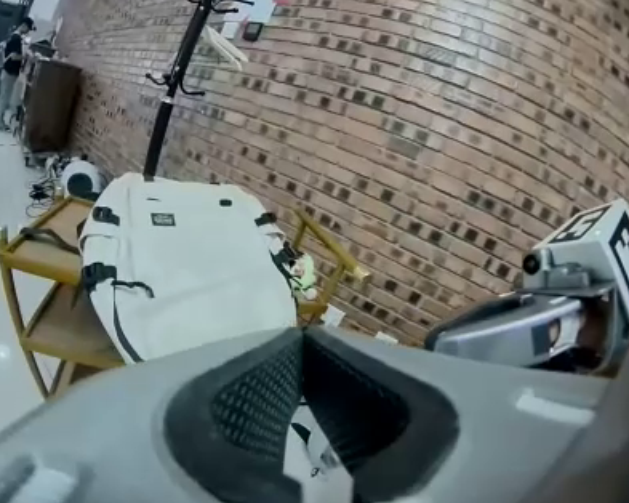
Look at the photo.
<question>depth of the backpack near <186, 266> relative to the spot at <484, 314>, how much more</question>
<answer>0.204 m.</answer>
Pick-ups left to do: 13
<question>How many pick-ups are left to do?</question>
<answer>13 pick-ups</answer>
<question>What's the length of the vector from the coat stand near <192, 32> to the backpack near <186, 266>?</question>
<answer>0.849 m.</answer>
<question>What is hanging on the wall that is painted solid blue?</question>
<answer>The wall isn't painted solid blue; it is made of brownish-red bricks.</answer>
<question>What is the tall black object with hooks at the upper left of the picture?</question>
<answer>A coat stand</answer>
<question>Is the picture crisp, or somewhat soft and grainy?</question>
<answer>Somewhat soft and grainy</answer>
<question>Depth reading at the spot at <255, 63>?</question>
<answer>0.858 m.</answer>
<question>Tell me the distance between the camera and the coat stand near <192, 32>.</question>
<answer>0.584 m.</answer>
